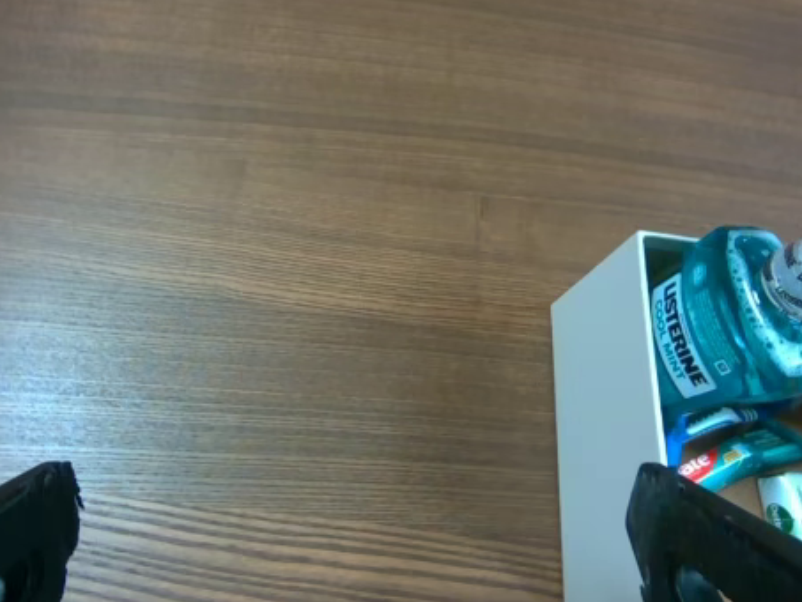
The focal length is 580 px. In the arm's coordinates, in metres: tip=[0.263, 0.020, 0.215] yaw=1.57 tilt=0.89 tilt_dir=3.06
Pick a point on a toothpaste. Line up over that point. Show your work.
Toothpaste: at (771, 447)
Where the gripper would land: (307, 531)
Offset right in the picture ≈ 0.264 m
Offset up in the picture ≈ 0.046 m
Picture right, in the arm's axes = (cos(yaw), sin(yaw)) = (cos(1.57), sin(1.57)) = (0.001, 1.000)
Picture up, in the arm's axes = (-sin(yaw), cos(yaw)) = (-1.000, 0.001)
Move = offset right · picture right + offset up · picture up = 0.264 · (0.001, 1.000) + 0.046 · (-1.000, 0.001) = (-0.046, 0.264) m
Goal = tip + move = (0.263, 0.020) + (-0.046, 0.264) = (0.217, 0.284) m
Distance to move = √((-0.046)² + 0.264²) = 0.268 m
Lined up before moving (within 0.02 m)? 0.268 ≥ 0.02, so no
